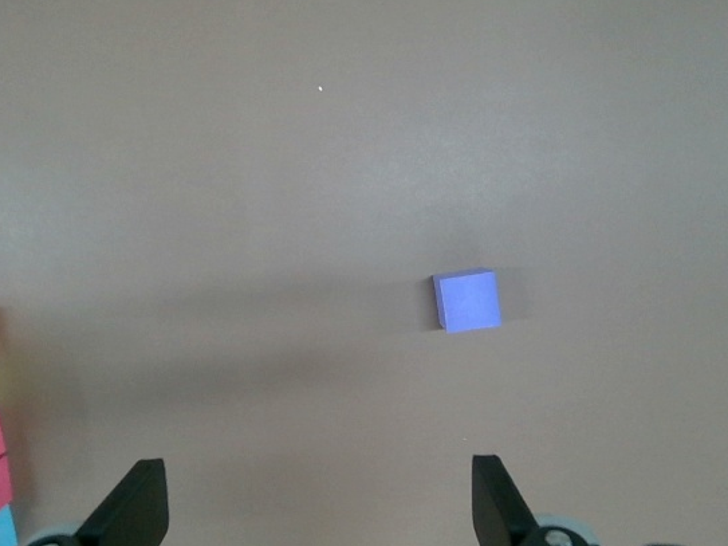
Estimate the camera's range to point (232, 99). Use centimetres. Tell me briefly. Point (232, 99) sits about 60.0 cm away.
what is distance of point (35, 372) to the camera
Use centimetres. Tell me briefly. About 62.9 cm.
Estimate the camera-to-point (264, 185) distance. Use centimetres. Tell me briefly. Point (264, 185) sits about 60.9 cm away.
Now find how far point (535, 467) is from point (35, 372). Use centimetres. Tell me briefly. Best guess: 63.0 cm.
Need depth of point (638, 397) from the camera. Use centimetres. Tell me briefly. 63.2 cm.
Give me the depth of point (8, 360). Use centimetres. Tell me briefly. I'd say 62.8 cm.
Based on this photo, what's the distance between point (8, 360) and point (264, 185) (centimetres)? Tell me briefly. About 38.6 cm, straight-line.
